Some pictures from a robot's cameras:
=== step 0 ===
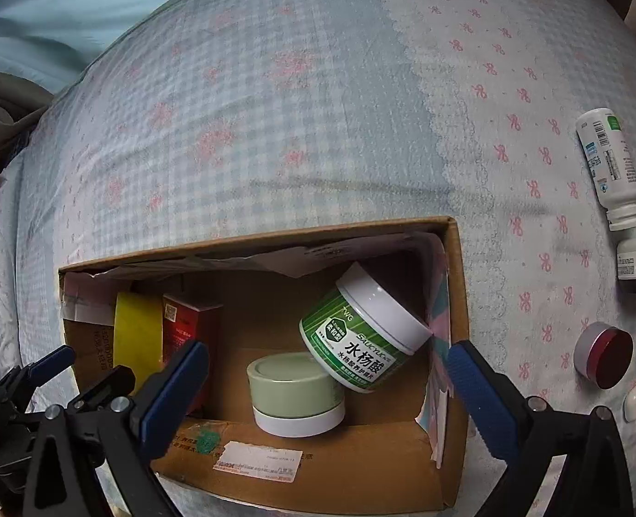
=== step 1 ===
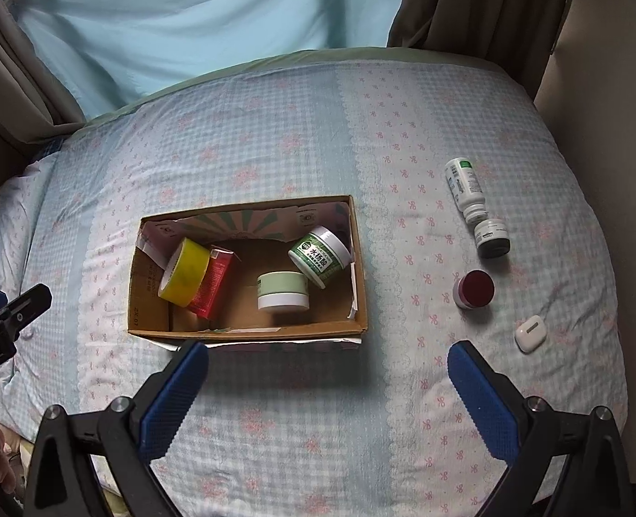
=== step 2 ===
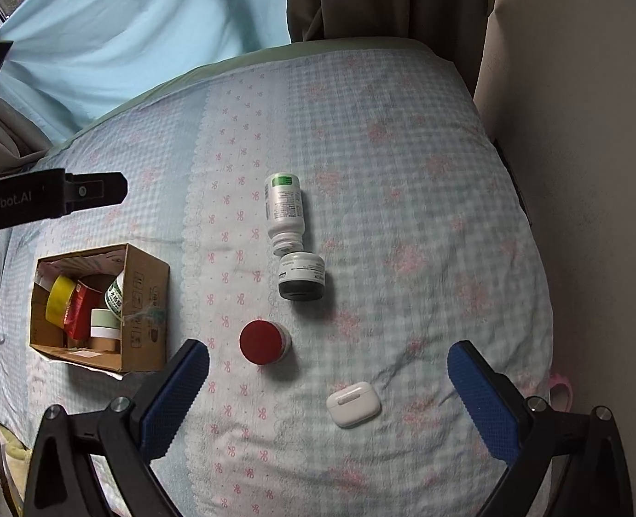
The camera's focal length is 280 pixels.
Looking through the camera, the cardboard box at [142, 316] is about 316 mm away.
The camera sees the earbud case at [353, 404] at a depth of 282 mm.
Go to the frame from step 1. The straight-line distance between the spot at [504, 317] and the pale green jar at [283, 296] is 326 mm.
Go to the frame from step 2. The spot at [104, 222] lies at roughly 449 mm from the camera.
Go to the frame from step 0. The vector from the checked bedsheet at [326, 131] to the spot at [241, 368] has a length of 214 mm.
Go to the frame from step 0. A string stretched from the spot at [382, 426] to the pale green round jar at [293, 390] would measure 87 mm.
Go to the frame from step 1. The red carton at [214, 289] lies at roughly 373 mm from the camera.
